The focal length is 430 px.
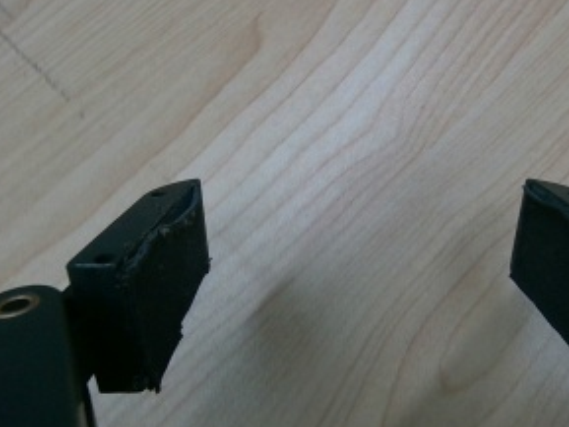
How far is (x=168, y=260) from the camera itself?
8.3 cm

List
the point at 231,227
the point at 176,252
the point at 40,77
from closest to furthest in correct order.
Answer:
the point at 176,252 < the point at 231,227 < the point at 40,77

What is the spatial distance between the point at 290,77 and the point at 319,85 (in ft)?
0.037

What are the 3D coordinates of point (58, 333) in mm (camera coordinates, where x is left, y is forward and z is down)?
(32, 64, 17)

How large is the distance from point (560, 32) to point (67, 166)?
0.559ft

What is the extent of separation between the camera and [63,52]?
178 mm

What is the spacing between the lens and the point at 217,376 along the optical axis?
0.372 feet

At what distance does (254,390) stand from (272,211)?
50mm

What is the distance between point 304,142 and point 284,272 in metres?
0.042

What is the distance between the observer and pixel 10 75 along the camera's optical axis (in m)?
0.179

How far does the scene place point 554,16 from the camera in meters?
0.133

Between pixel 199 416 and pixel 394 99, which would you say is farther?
pixel 394 99

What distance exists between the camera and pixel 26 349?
0.203ft

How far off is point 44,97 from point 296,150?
0.335 feet

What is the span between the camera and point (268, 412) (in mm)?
107

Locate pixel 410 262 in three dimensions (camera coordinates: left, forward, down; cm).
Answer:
(-3.4, 11.3, 1.3)

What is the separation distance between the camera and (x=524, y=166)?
0.116 meters

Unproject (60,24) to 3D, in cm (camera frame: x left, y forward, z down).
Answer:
(9.1, 18.5, -7.7)

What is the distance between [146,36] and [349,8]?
0.079 m

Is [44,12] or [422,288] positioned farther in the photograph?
[44,12]

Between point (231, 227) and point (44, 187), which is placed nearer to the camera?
point (231, 227)

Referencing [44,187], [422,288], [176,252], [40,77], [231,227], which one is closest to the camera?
[176,252]

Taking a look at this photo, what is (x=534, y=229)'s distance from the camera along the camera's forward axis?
82mm
